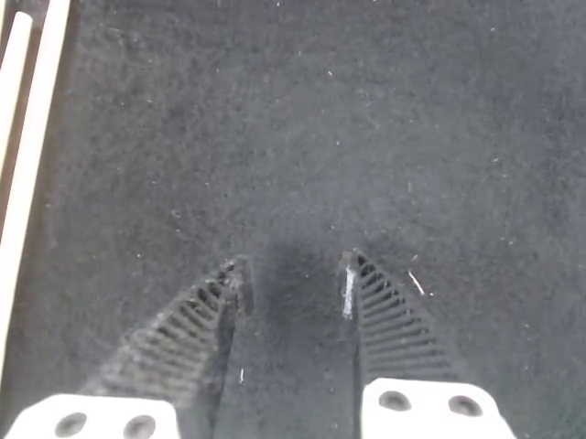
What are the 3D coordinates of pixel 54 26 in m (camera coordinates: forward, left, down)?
(0.136, 0.082, -0.064)

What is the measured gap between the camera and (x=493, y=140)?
0.468ft

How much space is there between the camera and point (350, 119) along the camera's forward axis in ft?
0.460

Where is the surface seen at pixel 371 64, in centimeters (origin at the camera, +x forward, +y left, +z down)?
(14.1, -2.3, -5.3)

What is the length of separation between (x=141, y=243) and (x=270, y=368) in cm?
5.9

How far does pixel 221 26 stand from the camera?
0.457ft

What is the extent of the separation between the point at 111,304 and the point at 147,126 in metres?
0.059

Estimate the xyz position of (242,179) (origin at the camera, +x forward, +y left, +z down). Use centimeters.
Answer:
(13.7, 2.0, -1.3)

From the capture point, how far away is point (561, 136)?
144 mm

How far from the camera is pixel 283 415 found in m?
0.135

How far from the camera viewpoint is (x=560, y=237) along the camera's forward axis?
0.142m

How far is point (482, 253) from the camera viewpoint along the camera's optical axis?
0.140m

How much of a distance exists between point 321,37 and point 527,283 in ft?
0.358

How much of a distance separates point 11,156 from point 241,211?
7.6 cm

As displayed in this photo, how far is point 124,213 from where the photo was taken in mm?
135

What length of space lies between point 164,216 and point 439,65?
0.106 m

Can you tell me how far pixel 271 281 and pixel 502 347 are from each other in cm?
8.1

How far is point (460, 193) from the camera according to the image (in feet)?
0.463
